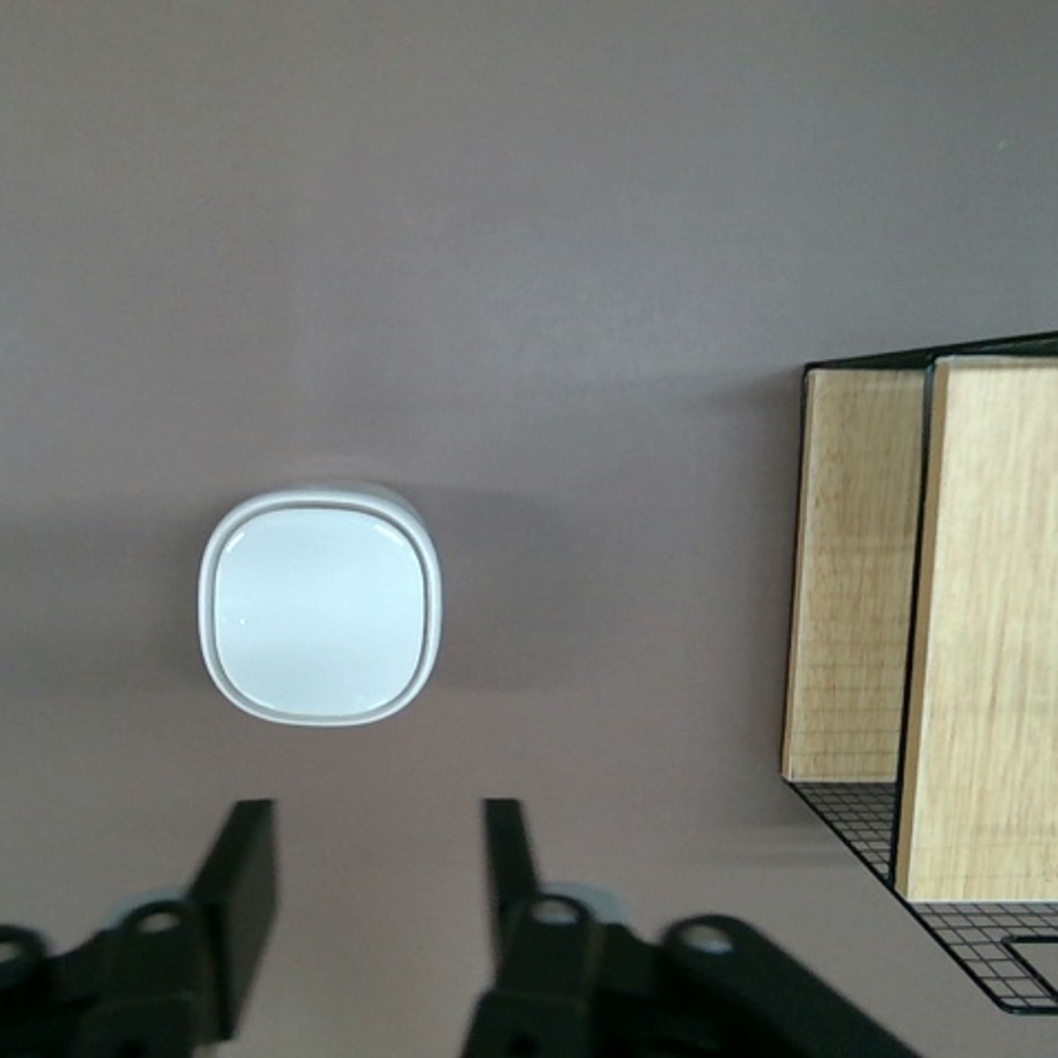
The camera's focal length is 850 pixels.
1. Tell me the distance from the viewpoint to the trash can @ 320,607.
46cm
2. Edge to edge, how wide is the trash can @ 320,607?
13cm
